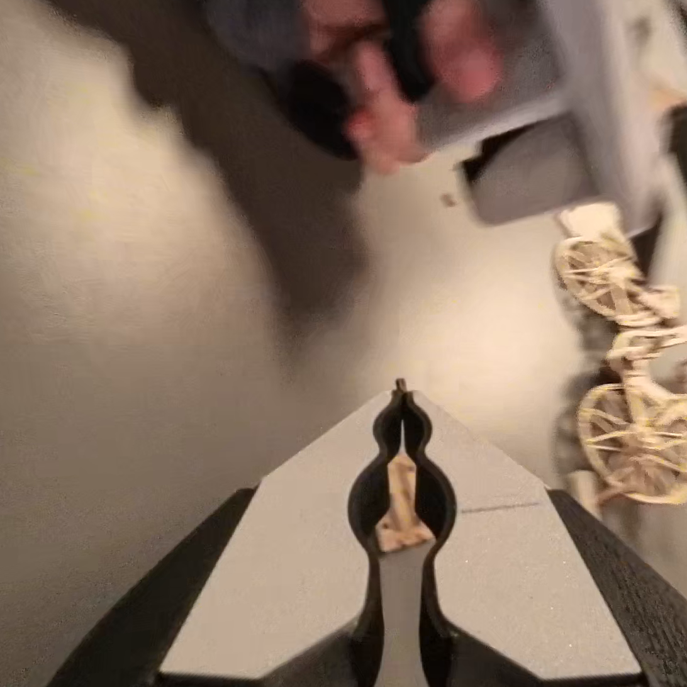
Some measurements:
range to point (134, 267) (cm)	17
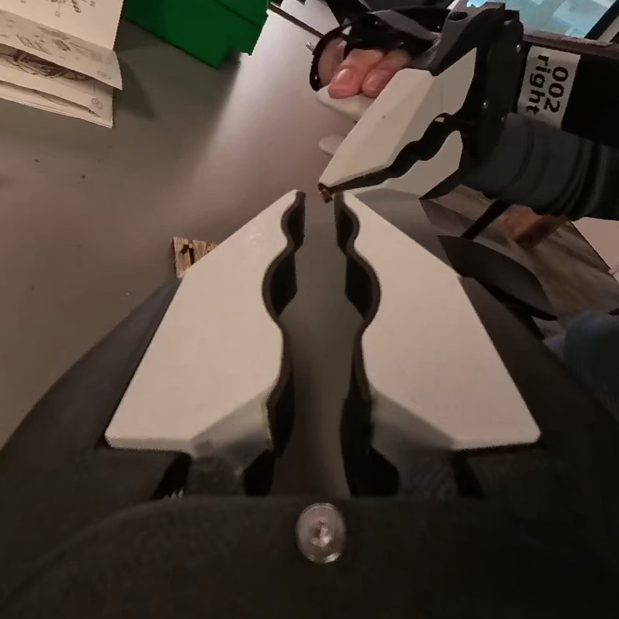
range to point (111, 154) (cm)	22
